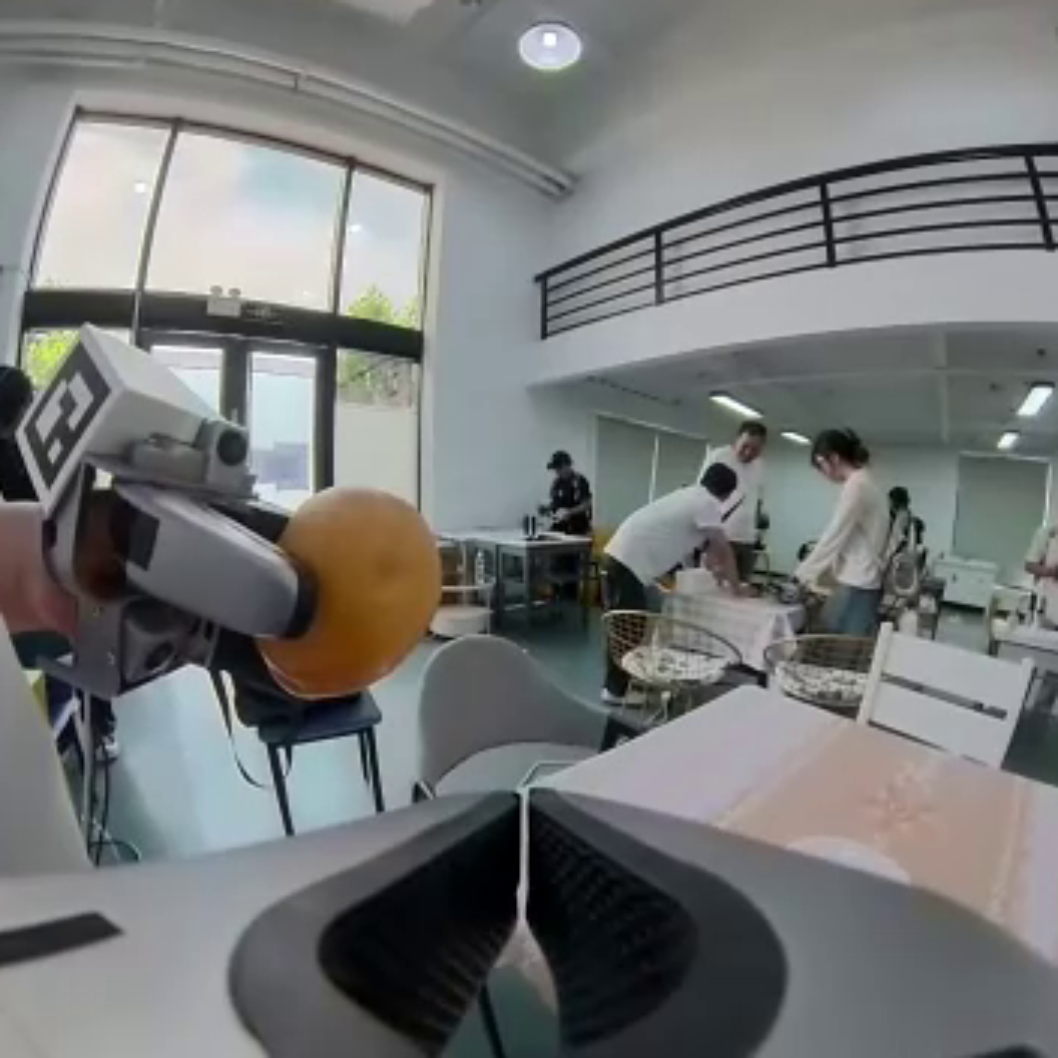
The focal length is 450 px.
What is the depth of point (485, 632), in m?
3.682
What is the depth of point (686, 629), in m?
2.206
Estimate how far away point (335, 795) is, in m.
1.631
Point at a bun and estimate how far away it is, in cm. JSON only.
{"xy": [353, 587], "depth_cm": 14.5}
